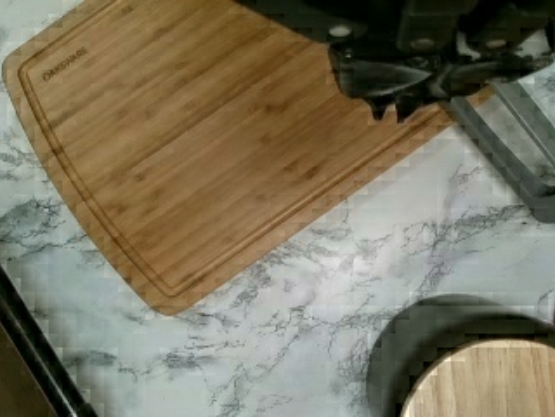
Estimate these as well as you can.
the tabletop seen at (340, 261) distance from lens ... 49.9 cm
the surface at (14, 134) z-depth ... 52.0 cm
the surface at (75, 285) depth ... 51.4 cm
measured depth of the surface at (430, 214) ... 49.5 cm
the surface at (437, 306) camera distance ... 46.1 cm
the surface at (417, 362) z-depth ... 36.6 cm
